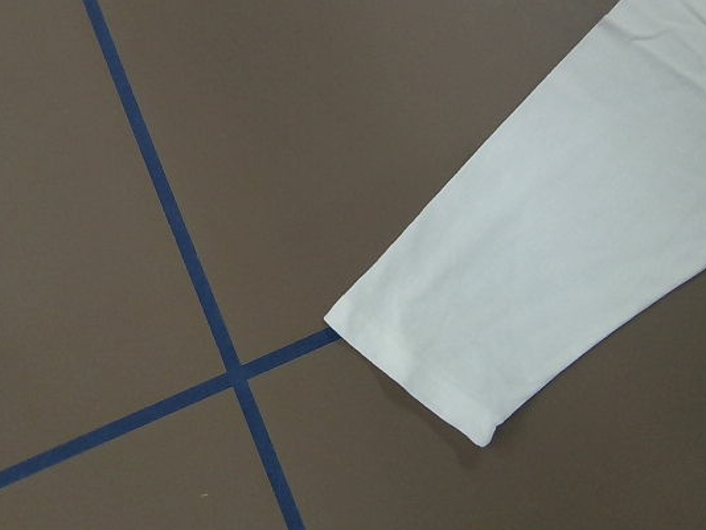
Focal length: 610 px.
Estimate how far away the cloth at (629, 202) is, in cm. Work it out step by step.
True size ≈ 16.2 cm
Opposite edges: (524, 102), (700, 270)
Size in pixels = √((700 - 524)² + (270 - 102)²) = 243 px
Distance = focal length × true size / size in pixels = 610 × 16.2 / 243 = 40.7 cm
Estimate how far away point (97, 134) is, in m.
0.432
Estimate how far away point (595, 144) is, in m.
0.427
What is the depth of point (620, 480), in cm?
38.2
